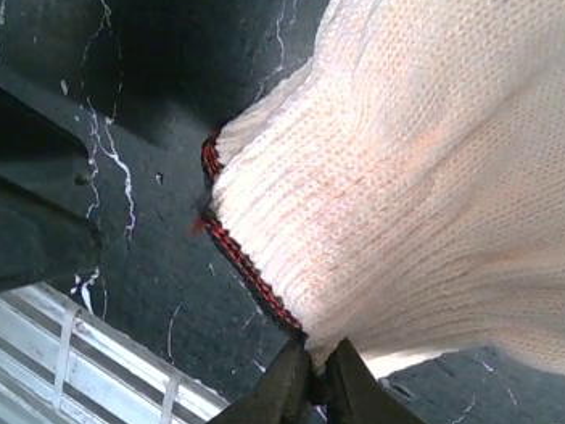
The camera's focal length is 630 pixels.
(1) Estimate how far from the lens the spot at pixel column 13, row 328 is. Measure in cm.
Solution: Around 26.4 cm.
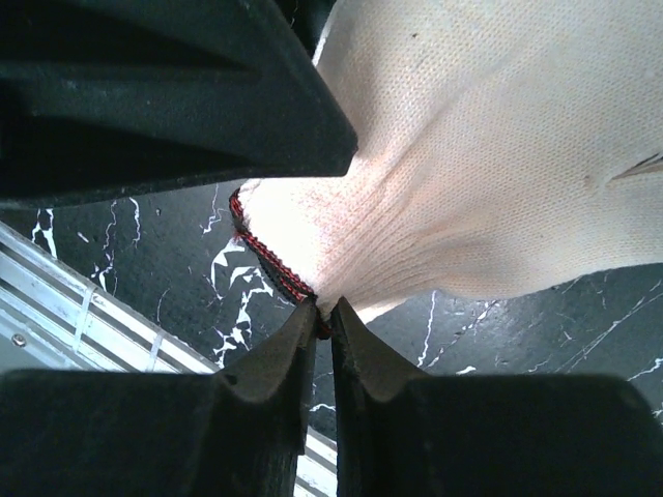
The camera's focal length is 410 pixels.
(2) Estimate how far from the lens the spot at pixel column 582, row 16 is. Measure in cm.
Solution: Around 9.8 cm.
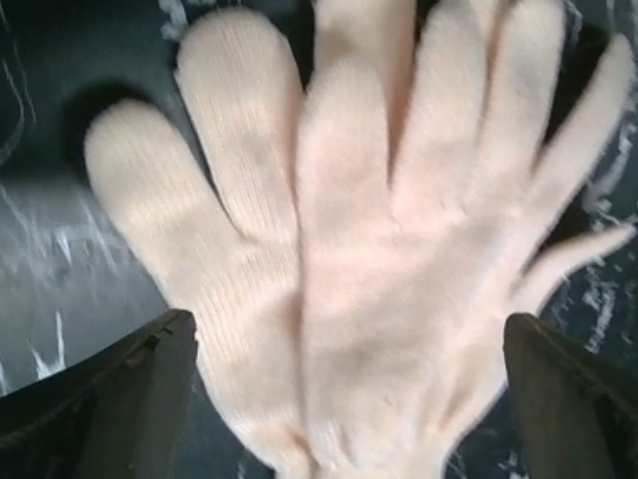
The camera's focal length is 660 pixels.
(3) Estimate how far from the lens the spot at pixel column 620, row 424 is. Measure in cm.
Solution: Around 8.3 cm.
